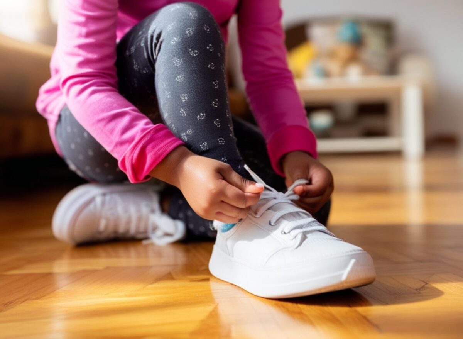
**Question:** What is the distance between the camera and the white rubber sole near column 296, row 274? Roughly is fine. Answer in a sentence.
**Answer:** From the lens, the white rubber sole near column 296, row 274 is about 756 mm away.

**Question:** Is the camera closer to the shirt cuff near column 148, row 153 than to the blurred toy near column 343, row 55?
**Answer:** Yes.

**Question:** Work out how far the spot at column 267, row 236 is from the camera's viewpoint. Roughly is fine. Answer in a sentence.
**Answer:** Looking through the camera, the spot at column 267, row 236 is about 802 mm away.

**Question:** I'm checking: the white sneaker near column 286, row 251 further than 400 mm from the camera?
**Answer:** Yes.

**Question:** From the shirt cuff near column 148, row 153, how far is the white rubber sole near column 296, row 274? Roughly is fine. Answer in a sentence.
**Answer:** The direct distance between the shirt cuff near column 148, row 153 and the white rubber sole near column 296, row 274 works out to 199 mm.

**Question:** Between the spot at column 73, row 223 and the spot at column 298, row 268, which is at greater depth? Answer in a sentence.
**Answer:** Of the spot at column 73, row 223 and the spot at column 298, row 268, the camera is farther from the spot at column 73, row 223.

